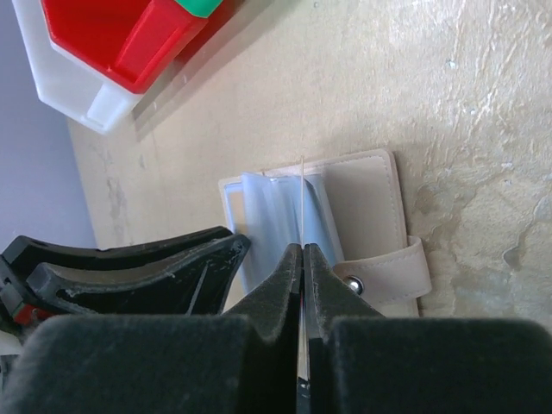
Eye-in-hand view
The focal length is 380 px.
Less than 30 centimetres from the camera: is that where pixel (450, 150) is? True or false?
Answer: True.
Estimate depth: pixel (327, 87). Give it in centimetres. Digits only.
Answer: 18.8
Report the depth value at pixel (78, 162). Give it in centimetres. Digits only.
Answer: 67.8
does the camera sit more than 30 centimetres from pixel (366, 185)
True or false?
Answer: False.
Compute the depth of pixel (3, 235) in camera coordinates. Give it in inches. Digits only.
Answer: 26.4
